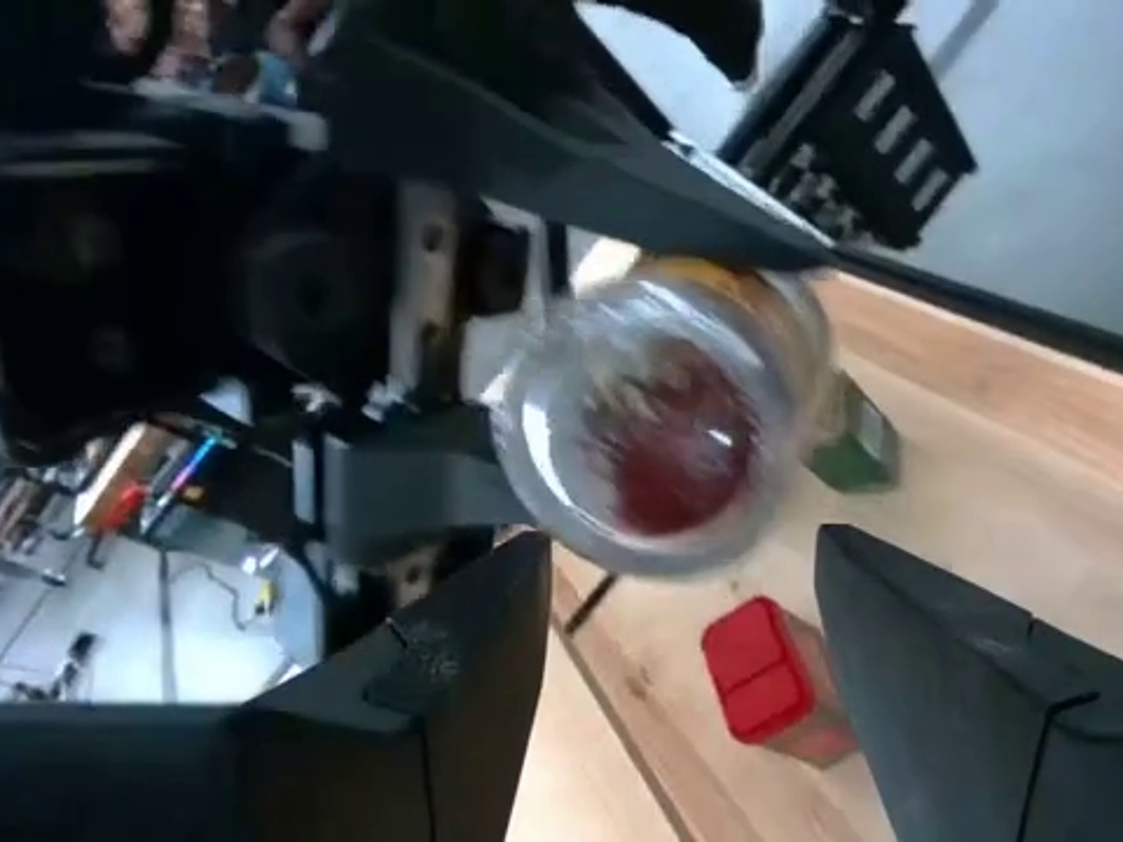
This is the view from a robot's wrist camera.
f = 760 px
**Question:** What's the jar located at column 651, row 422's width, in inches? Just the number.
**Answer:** 1.5

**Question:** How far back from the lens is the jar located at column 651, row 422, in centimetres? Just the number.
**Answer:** 10.1

